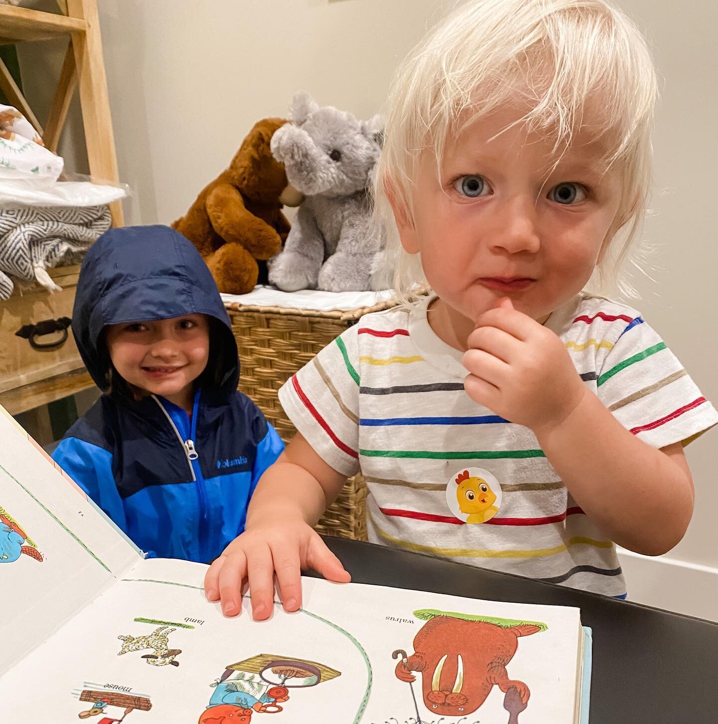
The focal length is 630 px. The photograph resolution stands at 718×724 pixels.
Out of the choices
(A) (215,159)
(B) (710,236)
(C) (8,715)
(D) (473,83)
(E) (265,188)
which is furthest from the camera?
(A) (215,159)

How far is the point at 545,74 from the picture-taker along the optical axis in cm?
45

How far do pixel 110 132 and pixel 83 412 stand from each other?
2.53 ft

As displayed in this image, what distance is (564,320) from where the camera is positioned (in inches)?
23.5

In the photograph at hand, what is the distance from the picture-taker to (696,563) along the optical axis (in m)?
1.22

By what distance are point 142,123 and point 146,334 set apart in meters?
1.08

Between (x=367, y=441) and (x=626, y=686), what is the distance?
34 centimetres

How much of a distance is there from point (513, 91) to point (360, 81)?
0.95 metres

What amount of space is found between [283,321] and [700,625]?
85cm

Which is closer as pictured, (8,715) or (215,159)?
(8,715)

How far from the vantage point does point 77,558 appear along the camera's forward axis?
386 mm

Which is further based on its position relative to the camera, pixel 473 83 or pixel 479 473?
pixel 479 473

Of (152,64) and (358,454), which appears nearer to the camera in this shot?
(358,454)

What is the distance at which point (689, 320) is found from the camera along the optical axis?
3.66 feet

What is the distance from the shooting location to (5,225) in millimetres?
1139

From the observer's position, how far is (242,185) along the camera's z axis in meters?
1.27

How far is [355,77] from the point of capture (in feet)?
4.27

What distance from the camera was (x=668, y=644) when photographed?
0.35 metres

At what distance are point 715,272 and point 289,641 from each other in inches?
40.6

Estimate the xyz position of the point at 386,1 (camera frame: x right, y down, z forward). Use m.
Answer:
(0.05, -0.71, 1.23)

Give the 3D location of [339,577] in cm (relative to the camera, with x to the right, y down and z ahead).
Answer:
(-1, 14, 40)

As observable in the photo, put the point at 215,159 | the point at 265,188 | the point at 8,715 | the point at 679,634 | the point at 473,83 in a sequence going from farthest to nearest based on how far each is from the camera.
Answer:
1. the point at 215,159
2. the point at 265,188
3. the point at 473,83
4. the point at 679,634
5. the point at 8,715

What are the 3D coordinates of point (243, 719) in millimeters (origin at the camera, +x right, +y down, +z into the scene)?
(-51, 157, 276)
